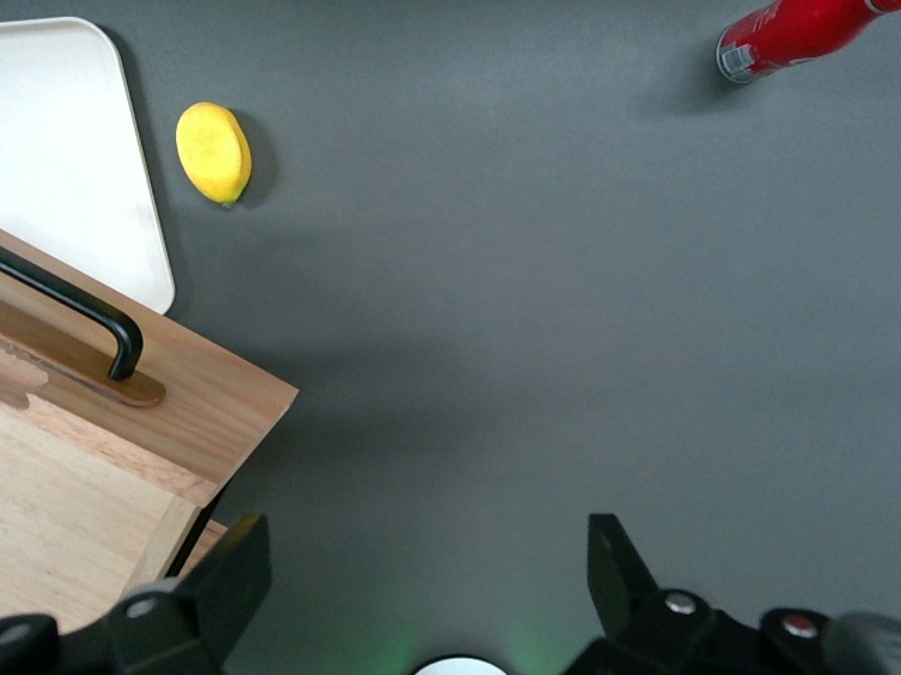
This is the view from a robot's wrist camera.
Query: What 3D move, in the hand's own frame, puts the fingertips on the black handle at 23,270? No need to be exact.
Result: It's 0.19 m left, 0.07 m up and 0.10 m forward.
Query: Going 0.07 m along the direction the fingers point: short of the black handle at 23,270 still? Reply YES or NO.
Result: YES.
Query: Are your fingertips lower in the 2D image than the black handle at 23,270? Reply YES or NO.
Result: YES.
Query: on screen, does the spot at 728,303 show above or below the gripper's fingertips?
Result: In the photo, the spot at 728,303 is above the gripper's fingertips.
